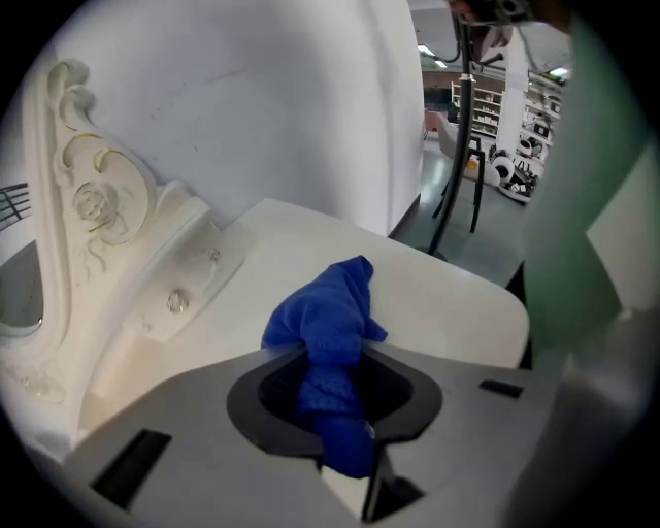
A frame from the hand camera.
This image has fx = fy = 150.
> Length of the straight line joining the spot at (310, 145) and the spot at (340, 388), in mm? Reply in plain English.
That's roughly 459 mm.
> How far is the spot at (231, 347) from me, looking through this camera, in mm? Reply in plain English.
Around 131 mm.
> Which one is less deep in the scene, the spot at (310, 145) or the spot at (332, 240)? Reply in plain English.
The spot at (332, 240) sits closer.
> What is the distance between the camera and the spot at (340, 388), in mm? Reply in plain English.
About 71 mm from the camera.
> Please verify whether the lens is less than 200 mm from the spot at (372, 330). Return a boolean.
true
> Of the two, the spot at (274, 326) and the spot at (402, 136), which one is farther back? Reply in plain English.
It would be the spot at (402, 136).
